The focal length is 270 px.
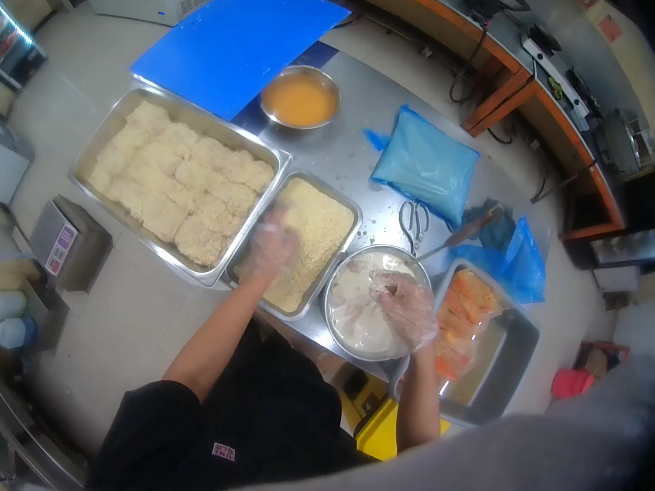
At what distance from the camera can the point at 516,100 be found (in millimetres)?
1436

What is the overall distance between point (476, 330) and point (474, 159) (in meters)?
0.48

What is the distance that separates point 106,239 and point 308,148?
4.199 ft

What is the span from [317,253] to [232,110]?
1.276 ft

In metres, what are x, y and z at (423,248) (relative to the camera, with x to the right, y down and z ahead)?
(0.254, 0.007, 0.681)

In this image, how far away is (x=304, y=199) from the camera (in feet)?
2.00

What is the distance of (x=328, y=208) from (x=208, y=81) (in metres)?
0.44

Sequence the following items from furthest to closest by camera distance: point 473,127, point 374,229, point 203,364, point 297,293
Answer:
point 473,127
point 374,229
point 297,293
point 203,364

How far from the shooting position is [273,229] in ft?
1.67

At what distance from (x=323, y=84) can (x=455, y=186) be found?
0.43 m

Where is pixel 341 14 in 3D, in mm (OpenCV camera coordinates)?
(79, -713, 608)

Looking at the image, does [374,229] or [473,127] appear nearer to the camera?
[374,229]

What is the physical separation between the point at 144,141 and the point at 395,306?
701mm

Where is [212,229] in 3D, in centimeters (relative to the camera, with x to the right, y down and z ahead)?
(-24.8, -3.5, 54.6)

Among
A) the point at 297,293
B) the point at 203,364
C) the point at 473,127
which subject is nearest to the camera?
the point at 203,364

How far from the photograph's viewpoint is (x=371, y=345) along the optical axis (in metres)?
0.54

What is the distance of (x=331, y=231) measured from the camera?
2.000 feet

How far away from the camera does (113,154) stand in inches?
20.18

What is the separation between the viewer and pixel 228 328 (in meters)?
0.40

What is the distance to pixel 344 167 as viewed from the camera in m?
0.68

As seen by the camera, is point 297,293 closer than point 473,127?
Yes

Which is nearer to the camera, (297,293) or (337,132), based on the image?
(297,293)

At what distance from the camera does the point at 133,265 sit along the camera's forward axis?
121.9 cm
